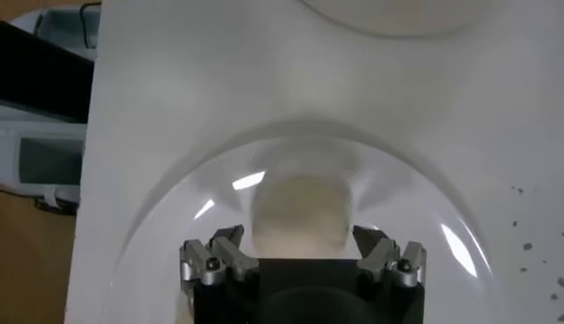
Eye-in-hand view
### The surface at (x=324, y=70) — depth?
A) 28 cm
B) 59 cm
A

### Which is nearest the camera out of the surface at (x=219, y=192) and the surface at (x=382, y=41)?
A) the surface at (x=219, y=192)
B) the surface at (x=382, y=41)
A

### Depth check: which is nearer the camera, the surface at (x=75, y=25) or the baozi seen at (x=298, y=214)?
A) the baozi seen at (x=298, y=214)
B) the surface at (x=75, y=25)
A

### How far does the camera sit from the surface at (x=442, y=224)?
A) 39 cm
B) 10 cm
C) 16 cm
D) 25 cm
D

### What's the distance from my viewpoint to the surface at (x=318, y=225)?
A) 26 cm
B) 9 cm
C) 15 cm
A

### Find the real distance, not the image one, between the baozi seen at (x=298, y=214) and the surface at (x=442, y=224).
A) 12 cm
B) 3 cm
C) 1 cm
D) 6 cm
A

